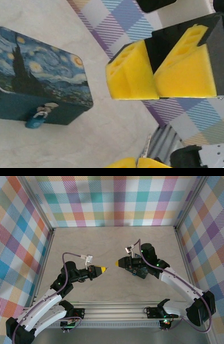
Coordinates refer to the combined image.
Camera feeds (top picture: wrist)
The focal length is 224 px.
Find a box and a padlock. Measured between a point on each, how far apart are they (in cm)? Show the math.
Box: at (31, 77), depth ≈ 34.4 cm
Padlock: at (37, 117), depth ≈ 36.9 cm
Offset in the image plane ≈ 6.6 cm
Depth offset = 36.9 - 34.4 = 2.5 cm
Straight-line distance = √(offset in the image plane² + depth offset²) = √(6.6² + 2.5²) = 7.1 cm
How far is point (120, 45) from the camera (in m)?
0.81
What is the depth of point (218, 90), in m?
0.14
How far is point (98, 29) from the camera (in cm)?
82.6
